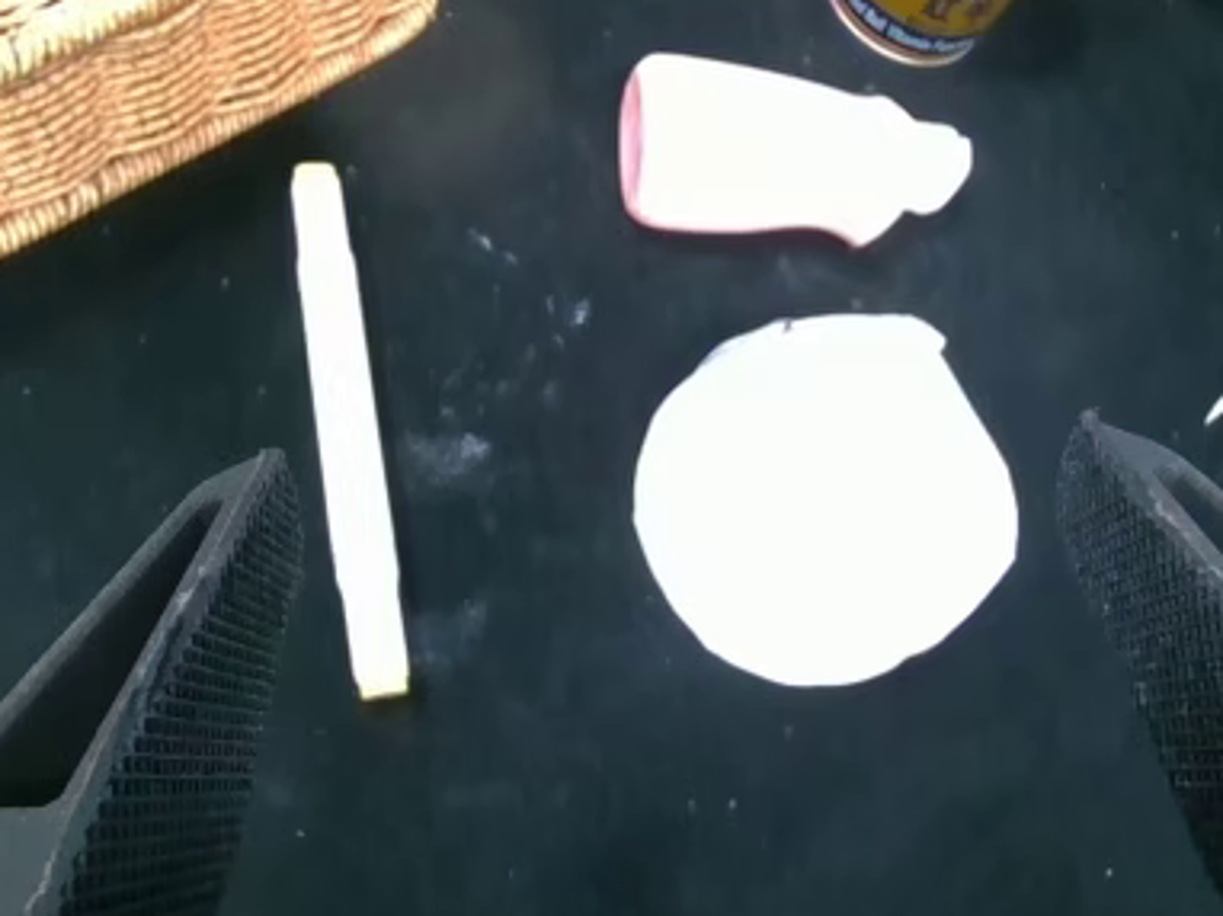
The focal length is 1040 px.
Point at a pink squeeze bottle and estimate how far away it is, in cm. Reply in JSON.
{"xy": [776, 148], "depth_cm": 31.9}
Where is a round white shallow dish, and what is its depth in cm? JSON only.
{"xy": [827, 498], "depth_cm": 28.1}
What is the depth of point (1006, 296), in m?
0.359
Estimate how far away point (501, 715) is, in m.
0.276
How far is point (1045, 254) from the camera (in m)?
0.368
